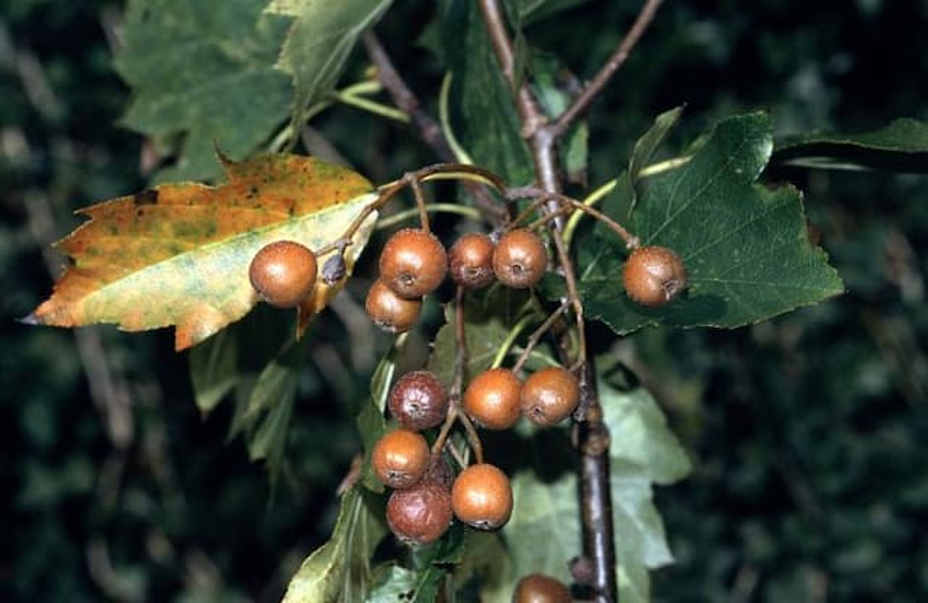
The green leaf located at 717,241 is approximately 4.7 cm in width.
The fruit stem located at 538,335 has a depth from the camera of 35.0 cm.
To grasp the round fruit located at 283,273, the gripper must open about 1.3 cm.
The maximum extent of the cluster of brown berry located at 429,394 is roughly 5.9 cm.
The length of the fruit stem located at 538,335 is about 1.8 cm.
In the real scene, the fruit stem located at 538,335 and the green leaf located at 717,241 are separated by 4.0 cm, point to point.
